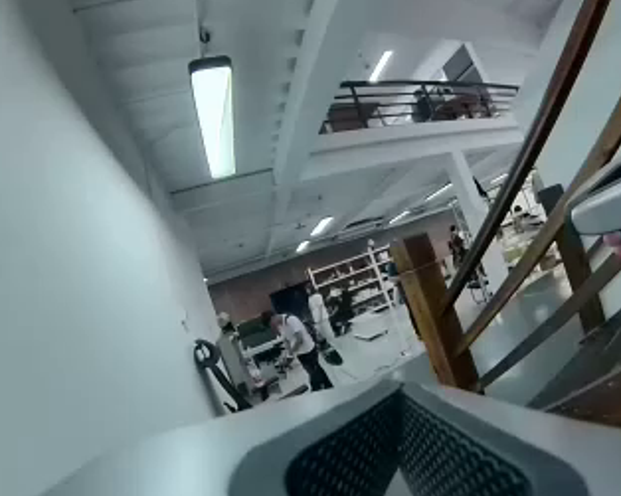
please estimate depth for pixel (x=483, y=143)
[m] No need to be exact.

4.0 meters

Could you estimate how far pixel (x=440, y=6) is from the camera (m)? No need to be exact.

3.7 meters

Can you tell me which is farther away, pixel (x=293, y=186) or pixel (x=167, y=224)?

Pixel (x=293, y=186)

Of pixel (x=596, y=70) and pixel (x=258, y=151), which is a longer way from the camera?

Pixel (x=258, y=151)

